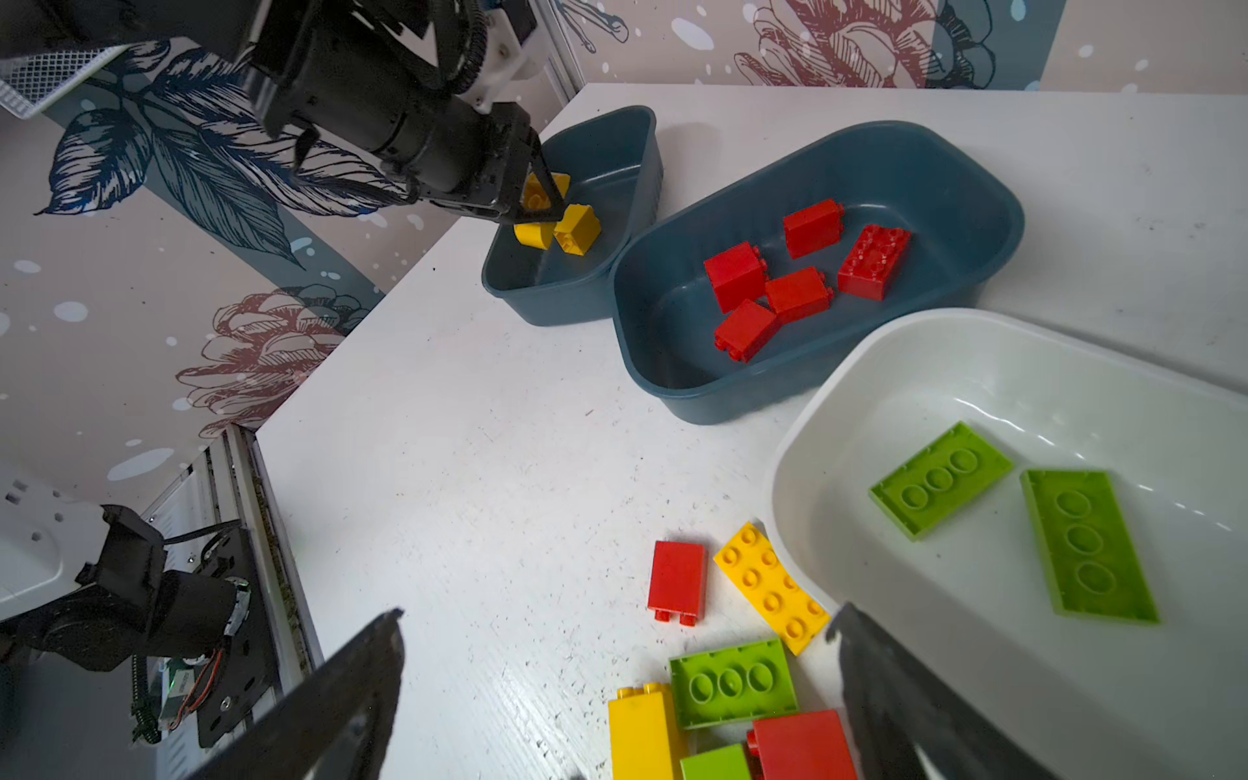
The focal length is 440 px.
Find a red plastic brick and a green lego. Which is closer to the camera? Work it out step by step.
Red plastic brick: pixel (873, 261), depth ≈ 31.4 cm
Green lego: pixel (1094, 575), depth ≈ 19.9 cm
Comparison: 19.9 < 31.4
Closer to the camera: green lego
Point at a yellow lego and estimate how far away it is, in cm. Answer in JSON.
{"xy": [795, 615], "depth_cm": 23.8}
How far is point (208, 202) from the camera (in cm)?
53.1
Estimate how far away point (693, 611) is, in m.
0.254
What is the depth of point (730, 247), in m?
0.381
